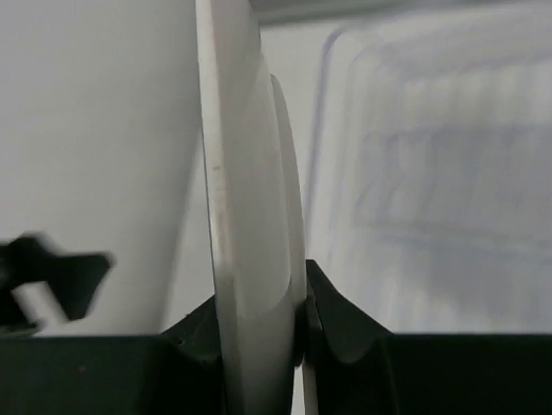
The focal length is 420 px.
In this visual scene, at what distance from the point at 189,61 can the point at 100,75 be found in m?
0.171

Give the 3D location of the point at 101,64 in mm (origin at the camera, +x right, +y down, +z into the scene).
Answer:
(-303, -248, 726)

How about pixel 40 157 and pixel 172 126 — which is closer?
pixel 40 157

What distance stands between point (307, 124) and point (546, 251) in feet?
1.066

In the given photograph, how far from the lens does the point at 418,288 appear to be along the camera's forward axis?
1.361 ft

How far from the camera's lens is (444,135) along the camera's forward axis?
403mm

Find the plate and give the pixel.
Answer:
(242, 190)

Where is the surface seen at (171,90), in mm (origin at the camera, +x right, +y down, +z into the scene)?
(-203, -228, 810)

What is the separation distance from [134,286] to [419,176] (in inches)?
26.13

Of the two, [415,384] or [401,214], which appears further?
[401,214]

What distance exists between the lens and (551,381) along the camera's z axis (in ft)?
0.101

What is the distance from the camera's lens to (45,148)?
0.710 meters

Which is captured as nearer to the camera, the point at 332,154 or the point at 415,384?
the point at 415,384

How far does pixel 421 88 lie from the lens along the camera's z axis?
1.397 feet

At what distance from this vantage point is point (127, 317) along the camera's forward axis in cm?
88.4

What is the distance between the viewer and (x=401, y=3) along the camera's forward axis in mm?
451

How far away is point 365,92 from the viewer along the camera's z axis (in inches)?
19.06

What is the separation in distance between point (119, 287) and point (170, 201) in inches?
8.05
